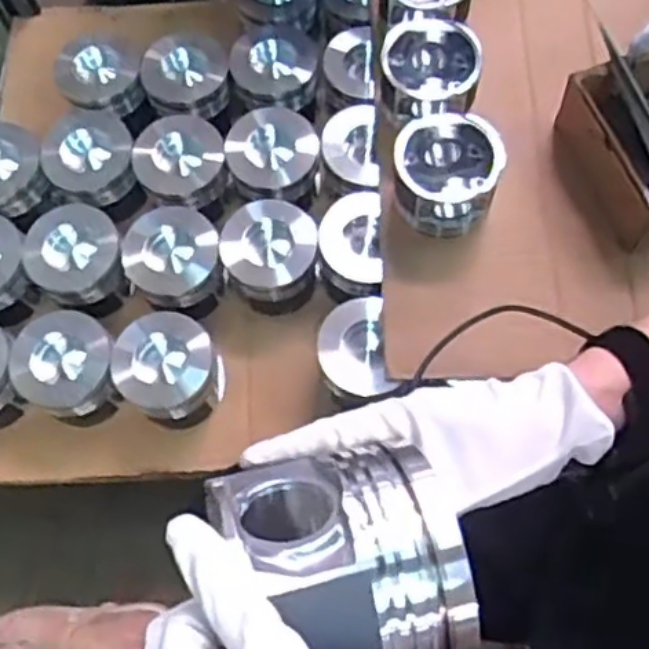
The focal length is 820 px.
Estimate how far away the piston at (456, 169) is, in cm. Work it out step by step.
Endpoints: (449, 114), (449, 239)
True size ≈ 14.1 cm
Size in the image = 239 − 114 = 125 px
Distance = focal length × true size ÷ size in the image = 820 × 14.1 ÷ 125 = 92.5 cm
